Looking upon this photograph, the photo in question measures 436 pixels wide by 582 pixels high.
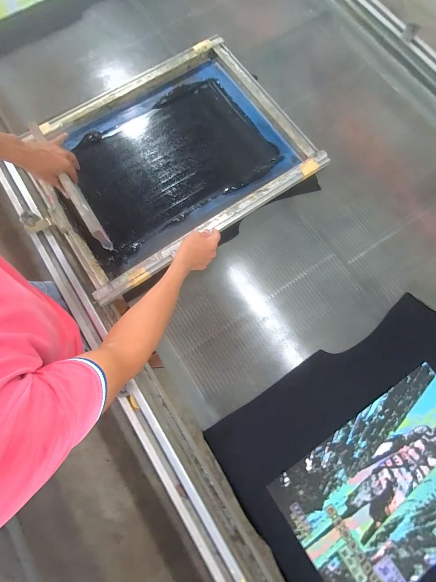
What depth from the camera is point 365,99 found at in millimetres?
742

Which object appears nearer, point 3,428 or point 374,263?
point 3,428

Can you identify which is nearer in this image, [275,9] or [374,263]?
[374,263]

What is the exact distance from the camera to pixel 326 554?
0.535m

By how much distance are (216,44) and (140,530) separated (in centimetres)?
191.4

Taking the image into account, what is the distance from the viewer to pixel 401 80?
73.8cm

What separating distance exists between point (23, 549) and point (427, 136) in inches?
83.52

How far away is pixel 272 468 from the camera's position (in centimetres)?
57.7

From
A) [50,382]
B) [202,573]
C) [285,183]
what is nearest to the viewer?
[50,382]

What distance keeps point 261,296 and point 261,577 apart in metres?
0.602

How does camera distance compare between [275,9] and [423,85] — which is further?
[275,9]

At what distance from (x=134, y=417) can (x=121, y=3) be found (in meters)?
1.218

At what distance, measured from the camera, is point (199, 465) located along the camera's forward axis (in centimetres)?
57.4

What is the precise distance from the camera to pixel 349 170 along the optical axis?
722 mm

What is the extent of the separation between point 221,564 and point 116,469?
0.898 m

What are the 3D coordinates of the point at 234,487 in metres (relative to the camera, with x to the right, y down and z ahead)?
(0.039, 0.461, 0.587)

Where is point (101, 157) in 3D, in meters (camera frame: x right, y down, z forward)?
(-0.340, -0.391, 0.729)

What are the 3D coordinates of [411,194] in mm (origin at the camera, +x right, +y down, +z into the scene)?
(553, -275, 713)

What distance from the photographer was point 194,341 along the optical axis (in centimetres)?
63.4

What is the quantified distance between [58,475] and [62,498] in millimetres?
100

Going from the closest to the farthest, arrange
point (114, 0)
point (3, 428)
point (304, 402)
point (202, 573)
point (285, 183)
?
point (3, 428)
point (304, 402)
point (285, 183)
point (114, 0)
point (202, 573)

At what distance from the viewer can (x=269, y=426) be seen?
621 mm

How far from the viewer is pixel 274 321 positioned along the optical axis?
25.39 inches
